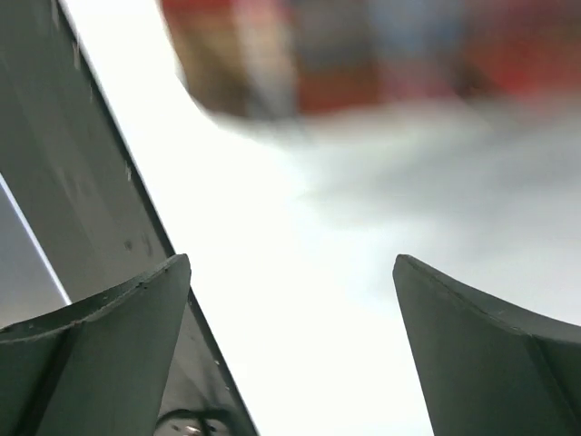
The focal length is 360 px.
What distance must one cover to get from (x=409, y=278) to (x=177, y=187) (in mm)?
168

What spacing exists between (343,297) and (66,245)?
0.233m

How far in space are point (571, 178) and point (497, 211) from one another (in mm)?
34

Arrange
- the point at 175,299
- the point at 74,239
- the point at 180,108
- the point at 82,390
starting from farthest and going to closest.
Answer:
the point at 74,239, the point at 180,108, the point at 175,299, the point at 82,390

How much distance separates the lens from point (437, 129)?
0.571 ft

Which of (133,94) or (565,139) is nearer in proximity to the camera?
(565,139)

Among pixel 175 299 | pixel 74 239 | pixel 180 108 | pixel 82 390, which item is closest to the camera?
pixel 82 390

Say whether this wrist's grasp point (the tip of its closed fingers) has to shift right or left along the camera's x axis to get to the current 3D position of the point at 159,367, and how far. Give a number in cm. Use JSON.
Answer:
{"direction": "left", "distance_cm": 4.1}

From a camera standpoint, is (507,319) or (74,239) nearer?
(507,319)

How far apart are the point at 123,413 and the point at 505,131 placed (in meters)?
0.186

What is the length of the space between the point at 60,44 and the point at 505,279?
1.021 ft

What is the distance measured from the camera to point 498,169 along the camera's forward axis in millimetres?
170

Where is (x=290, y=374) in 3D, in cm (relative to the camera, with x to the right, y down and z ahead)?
(0.2, 11.7, 25.8)

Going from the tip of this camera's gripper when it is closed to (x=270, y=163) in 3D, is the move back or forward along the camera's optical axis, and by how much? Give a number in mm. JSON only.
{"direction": "forward", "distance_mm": 62}

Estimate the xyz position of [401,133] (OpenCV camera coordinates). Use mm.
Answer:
(58, -42, 181)

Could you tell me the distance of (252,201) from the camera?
0.733 feet

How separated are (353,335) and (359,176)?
0.344 ft

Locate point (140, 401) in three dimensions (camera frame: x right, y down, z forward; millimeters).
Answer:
(-43, 54, 102)

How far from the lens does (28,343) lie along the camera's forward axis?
60mm

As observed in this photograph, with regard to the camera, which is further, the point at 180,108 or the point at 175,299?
the point at 180,108

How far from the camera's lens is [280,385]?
0.872ft

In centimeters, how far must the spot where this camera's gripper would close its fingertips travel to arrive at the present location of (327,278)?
8.0

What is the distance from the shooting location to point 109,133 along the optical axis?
0.248 metres

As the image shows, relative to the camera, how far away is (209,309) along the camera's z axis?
0.871 ft

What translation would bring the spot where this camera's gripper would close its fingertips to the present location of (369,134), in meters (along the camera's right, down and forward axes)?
(0.044, -0.059, 0.037)

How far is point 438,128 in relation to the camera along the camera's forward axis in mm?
174

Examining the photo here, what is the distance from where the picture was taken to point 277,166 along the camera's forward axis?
0.690 ft
